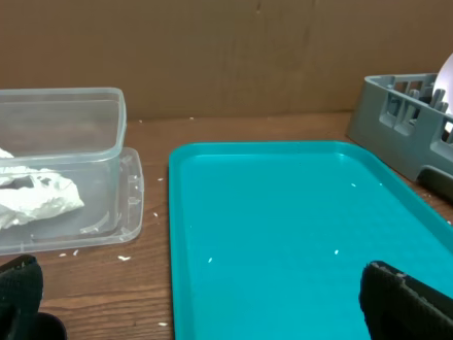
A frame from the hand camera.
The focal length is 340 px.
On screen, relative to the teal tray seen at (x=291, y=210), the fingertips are lower.
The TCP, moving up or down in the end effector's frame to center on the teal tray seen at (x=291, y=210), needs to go 16.0 cm down.
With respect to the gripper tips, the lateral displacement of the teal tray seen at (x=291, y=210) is 10.5 cm right.
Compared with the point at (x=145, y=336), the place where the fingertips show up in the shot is higher.
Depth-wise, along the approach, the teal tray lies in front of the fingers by 25.6 cm.
